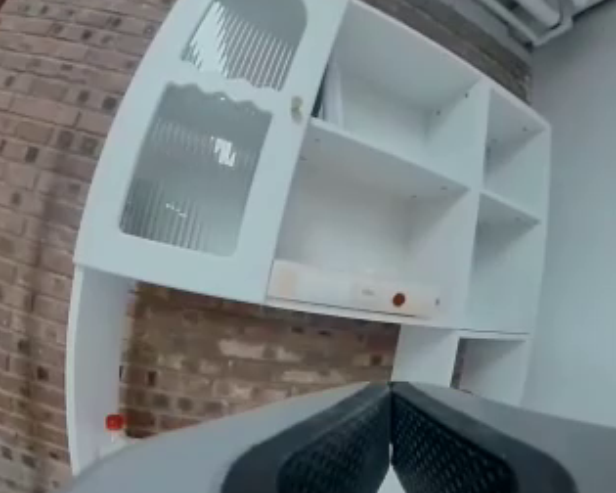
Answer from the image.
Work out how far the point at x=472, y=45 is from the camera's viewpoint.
1.00 m

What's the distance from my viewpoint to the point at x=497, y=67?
1.03 m

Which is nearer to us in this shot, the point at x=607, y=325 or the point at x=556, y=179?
the point at x=607, y=325

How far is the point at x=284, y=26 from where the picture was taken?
0.48 m

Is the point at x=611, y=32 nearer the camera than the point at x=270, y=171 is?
no

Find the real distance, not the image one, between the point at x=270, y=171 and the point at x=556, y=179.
1.16 m

